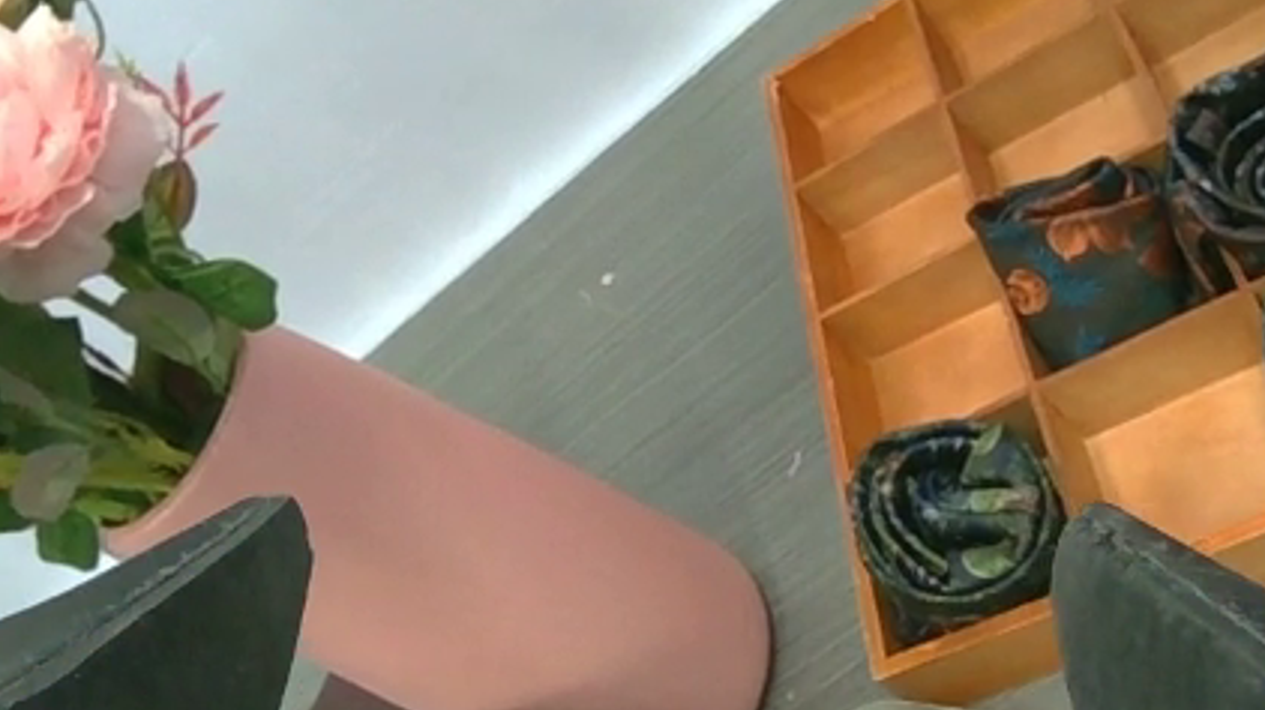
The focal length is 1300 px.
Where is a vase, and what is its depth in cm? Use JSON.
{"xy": [538, 612], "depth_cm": 46.5}
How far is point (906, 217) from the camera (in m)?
0.634
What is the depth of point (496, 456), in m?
0.472
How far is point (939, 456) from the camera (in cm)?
47.3
